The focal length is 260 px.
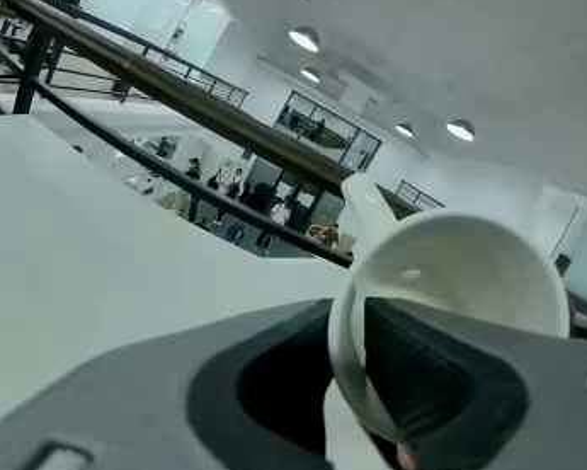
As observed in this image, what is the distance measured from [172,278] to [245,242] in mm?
5801

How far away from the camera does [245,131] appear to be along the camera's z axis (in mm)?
599

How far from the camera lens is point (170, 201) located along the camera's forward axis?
6.162 meters

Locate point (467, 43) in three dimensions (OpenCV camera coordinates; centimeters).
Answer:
(256.3, -287.2, 260.3)

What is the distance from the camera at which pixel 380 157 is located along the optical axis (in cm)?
719.1

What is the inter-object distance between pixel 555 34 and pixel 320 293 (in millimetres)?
4018

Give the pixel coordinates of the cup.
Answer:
(465, 266)

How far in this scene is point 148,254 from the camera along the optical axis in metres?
0.453

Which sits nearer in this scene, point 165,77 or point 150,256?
point 150,256

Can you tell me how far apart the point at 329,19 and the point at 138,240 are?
17.953ft

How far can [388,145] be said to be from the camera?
7.041 meters

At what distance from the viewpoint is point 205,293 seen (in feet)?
1.483

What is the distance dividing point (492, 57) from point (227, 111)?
4.366 meters

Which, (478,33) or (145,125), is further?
(145,125)

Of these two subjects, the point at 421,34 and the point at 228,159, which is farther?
the point at 228,159

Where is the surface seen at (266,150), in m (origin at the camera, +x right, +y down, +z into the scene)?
(-0.072, -0.204, 0.615)

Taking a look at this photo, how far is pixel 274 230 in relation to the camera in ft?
2.484

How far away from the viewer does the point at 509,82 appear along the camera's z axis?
8.981 ft
